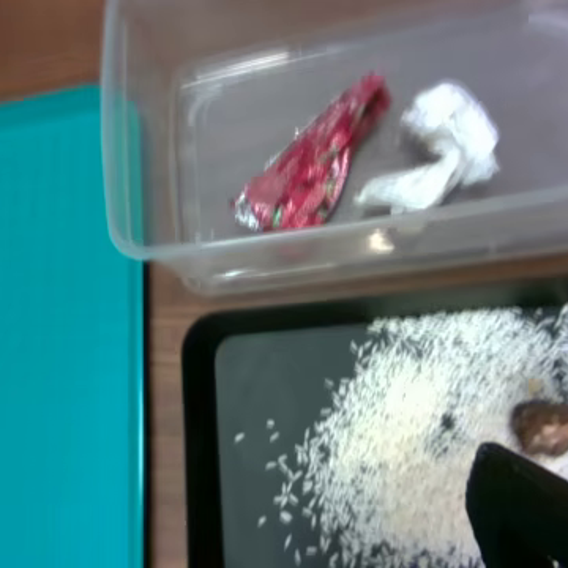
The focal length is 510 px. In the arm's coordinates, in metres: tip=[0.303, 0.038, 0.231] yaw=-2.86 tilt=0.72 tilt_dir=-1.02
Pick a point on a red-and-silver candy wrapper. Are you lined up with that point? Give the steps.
Red-and-silver candy wrapper: at (286, 199)
Spot straight below the gripper: (309, 434)
Error right in the picture ≈ -0.007 m
Error up in the picture ≈ 0.147 m
Picture right, in the arm's axes = (cos(yaw), sin(yaw)) = (cos(-2.86), sin(-2.86)) = (-0.961, -0.278)
Picture up, in the arm's axes = (-sin(yaw), cos(yaw)) = (0.278, -0.961)
Move = error right * picture right + error up * picture up = -0.007 * (-0.961, -0.278) + 0.147 * (0.278, -0.961) = (0.048, -0.139) m
Target = tip + move = (0.303, 0.038) + (0.048, -0.139) = (0.351, -0.101) m
Length of the move = sqrt(0.048^2 + (-0.139)^2) = 0.147 m
Lined up (within 0.02 m)? 0.147 >= 0.02, so no
